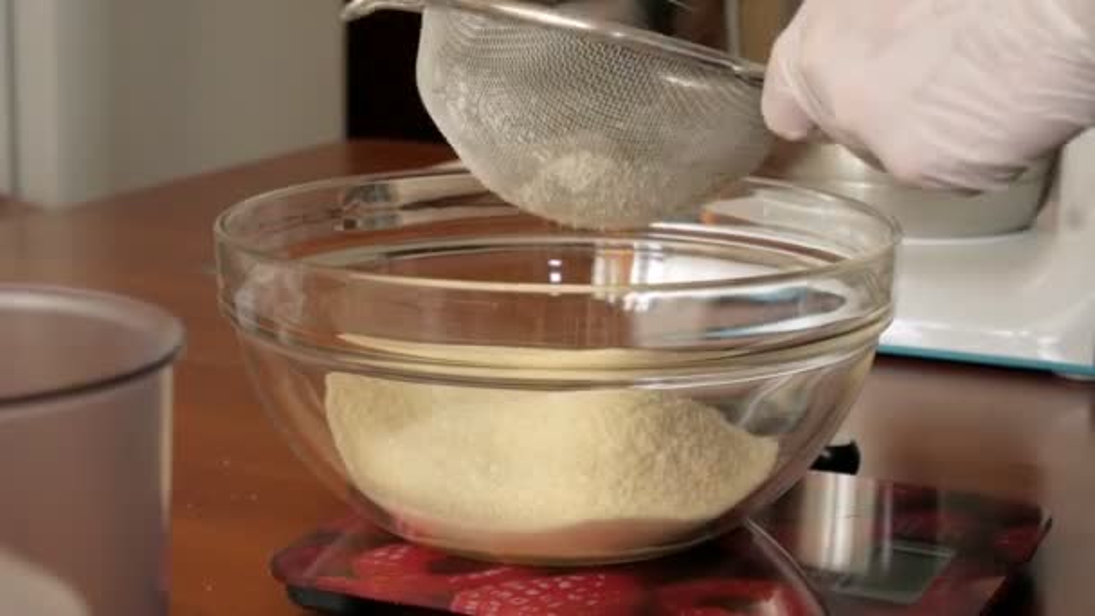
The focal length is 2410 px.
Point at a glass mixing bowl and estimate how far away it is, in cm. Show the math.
Position in the image: (552, 355)
Edges: (244, 344), (865, 366)
Size in pixels = sqrt((865 - 244)^2 + (366 - 344)^2) = 621 px
Actual size: about 20.7 cm
Depth = focal length * actual size / size in pixels = 2410 * 20.7 / 621 = 80.3 cm
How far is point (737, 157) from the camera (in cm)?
96.0
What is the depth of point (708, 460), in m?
0.809
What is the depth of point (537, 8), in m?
0.897
